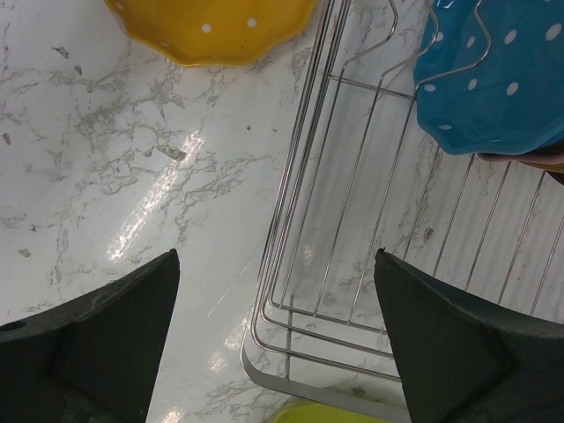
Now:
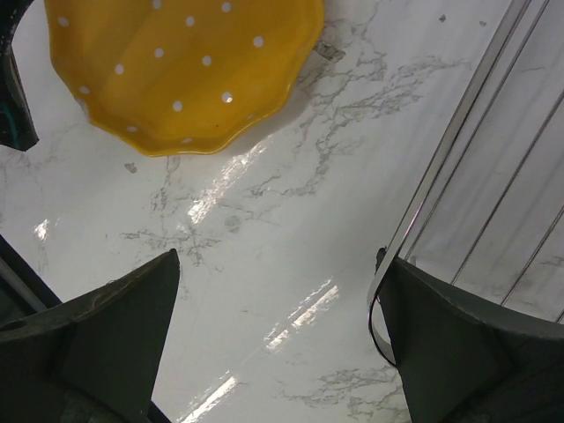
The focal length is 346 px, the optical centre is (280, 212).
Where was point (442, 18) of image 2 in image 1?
[249, 128]
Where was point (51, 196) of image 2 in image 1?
out of view
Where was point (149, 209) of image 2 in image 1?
[46, 284]
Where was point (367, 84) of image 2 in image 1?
[205, 174]
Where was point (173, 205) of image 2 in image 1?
[67, 279]
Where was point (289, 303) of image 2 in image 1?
[173, 341]
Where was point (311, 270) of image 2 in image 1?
[186, 313]
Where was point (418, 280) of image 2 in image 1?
on the gripper
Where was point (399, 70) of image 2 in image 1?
[226, 164]
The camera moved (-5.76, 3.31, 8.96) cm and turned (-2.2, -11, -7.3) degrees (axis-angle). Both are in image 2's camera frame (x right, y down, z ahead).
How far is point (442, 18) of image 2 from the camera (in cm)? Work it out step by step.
Same point in image 1: (249, 128)
Lens distortion: small
Without the rotation = (249, 128) rotated by (2.2, 11, 7.3) degrees = (327, 114)
Shift in x = 327 − 442 = -115 px
Pixels from centre = 327 − 280 = 47 px
Depth = (focal length × move right − pixels from centre × move ahead) / shift = (346 × (-5.76) − 47 × 8.96) / (-115) = (-1992.96 − 421.12) / (-115) = -2414.08 / (-115) = 21.0 cm
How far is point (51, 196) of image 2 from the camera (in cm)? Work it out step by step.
Same point in image 1: out of view, so can't triangulate
Estimated depth ≈ 28.8 cm
